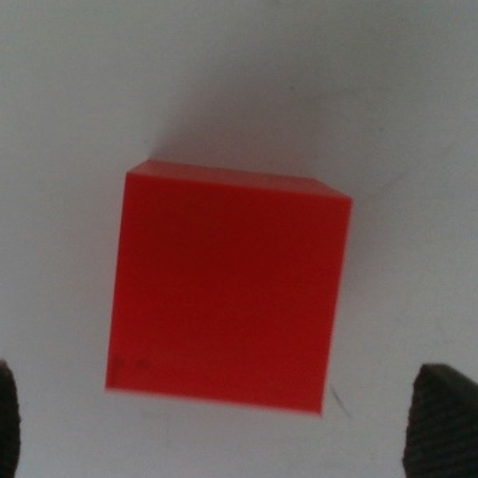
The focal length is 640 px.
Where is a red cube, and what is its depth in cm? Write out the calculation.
Pixel: (233, 234)
Edges: (117, 272), (336, 298)
Size in pixels = sqrt((336 - 117)**2 + (298 - 272)**2) = 221 px
Actual size ~ 4.8 cm
Depth = focal length * actual size / size in pixels = 640 * 4.8 / 221 = 13.9 cm
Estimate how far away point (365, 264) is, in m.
0.185
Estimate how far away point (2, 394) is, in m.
0.109
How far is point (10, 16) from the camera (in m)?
0.178
